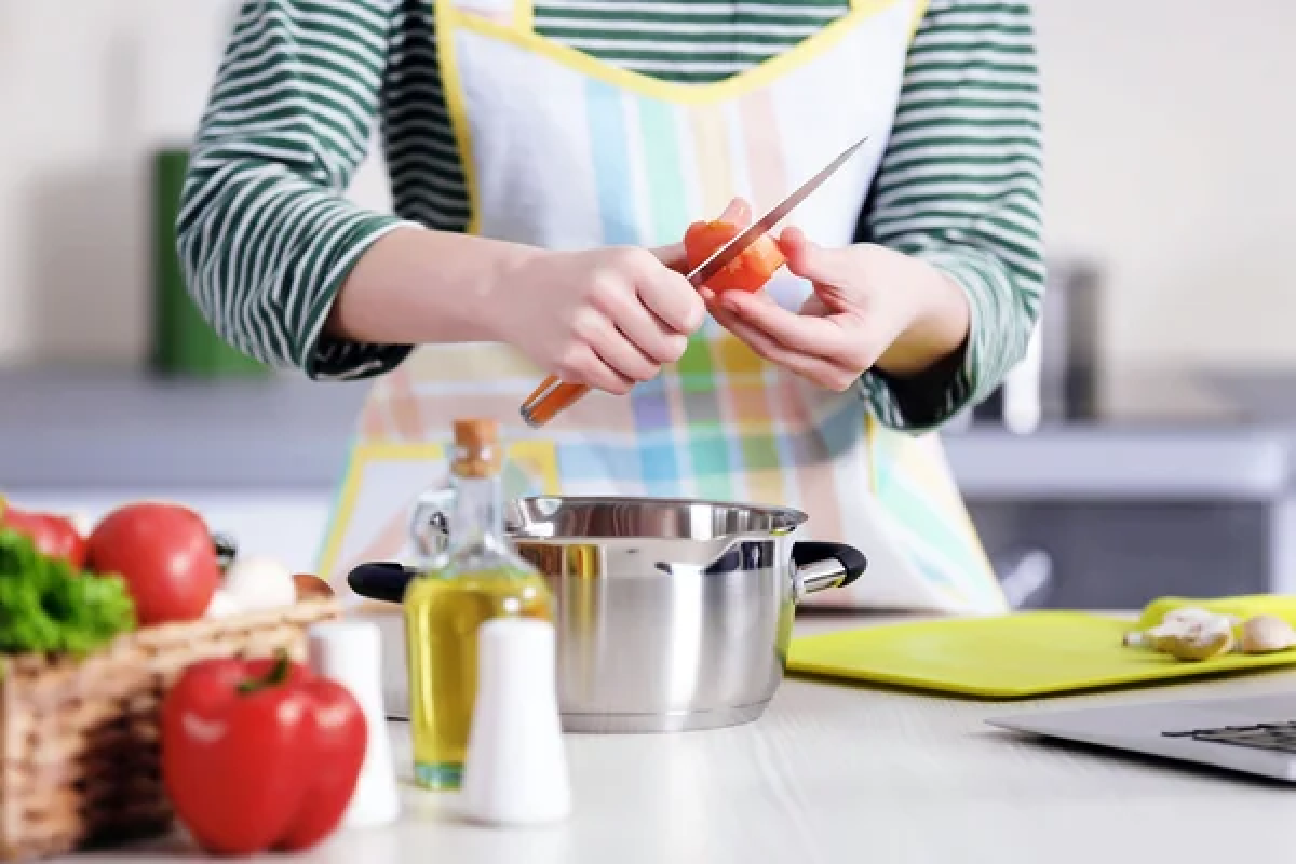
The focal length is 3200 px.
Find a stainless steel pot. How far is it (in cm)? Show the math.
Position in the image: (659, 605)
Edge pixels: (353, 571), (854, 579)
Span in the image = √((854 − 353)² + (579 − 571)²) = 501 px
Physical span ≈ 26.4 cm
Distance from the camera = focal length × physical span ÷ span in the image = 3200 × 26.4 ÷ 501 = 168.6 cm
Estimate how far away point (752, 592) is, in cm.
168.5
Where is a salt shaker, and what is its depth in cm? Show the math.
Position in the image: (515, 729)
Edge pixels: (515, 618), (515, 824)
Span in the image = 824 − 618 = 206 px
Physical span ≈ 9.4 cm
Distance from the camera = focal length × physical span ÷ span in the image = 3200 × 9.4 ÷ 206 = 146.0 cm
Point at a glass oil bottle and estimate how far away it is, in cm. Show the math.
Position in the image: (461, 605)
Edge pixels: (430, 787), (495, 424)
Span in the image = √((495 − 430)² + (787 − 424)²) = 369 px
Physical span ≈ 17.6 cm
Distance from the camera = focal length × physical span ÷ span in the image = 3200 × 17.6 ÷ 369 = 152.6 cm
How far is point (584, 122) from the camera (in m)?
2.289
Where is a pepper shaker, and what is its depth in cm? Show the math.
Position in the image: (366, 685)
Edge pixels: (344, 621), (383, 824)
Span in the image = √((383 − 344)² + (824 − 621)²) = 207 px
Physical span ≈ 9.6 cm
Distance from the camera = focal length × physical span ÷ span in the image = 3200 × 9.6 ÷ 207 = 148.4 cm
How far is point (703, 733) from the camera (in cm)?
170.5
